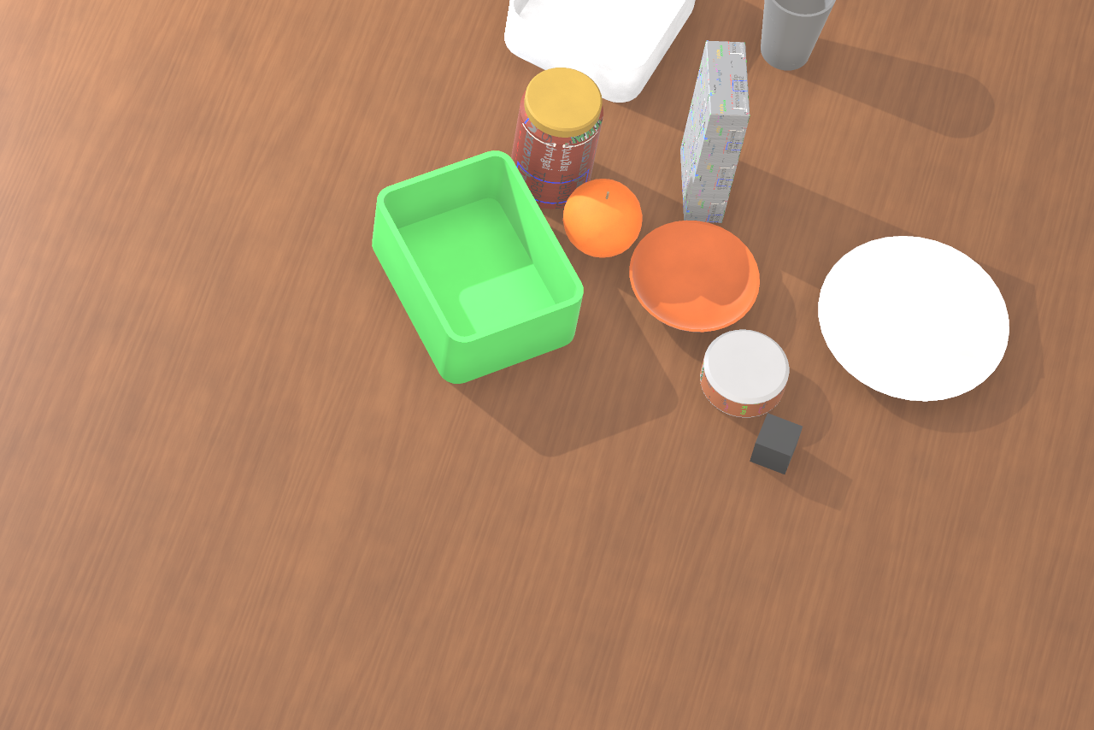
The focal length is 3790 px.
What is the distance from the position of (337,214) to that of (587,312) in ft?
0.890

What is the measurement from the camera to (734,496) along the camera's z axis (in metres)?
3.681

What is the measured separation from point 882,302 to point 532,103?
411mm

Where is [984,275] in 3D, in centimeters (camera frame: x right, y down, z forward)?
(44.0, -9.0, 381.6)

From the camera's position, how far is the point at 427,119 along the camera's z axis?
3.871 meters

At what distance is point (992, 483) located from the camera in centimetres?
371.9

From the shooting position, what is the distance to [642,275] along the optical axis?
3784 millimetres

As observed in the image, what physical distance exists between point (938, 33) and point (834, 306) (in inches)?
14.89

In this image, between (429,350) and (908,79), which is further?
(908,79)

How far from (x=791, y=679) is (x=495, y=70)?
74.1 centimetres

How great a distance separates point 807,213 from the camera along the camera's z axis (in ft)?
12.663

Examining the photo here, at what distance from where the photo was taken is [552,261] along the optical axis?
12.250ft

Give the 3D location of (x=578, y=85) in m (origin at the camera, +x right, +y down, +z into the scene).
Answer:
(0.031, -0.276, 3.738)

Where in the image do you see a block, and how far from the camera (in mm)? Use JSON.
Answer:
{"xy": [776, 444], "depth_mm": 3673}

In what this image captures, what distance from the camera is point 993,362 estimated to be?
3765 mm

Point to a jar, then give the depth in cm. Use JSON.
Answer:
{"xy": [557, 134], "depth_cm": 371.6}

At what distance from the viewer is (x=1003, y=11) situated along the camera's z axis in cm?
401.8
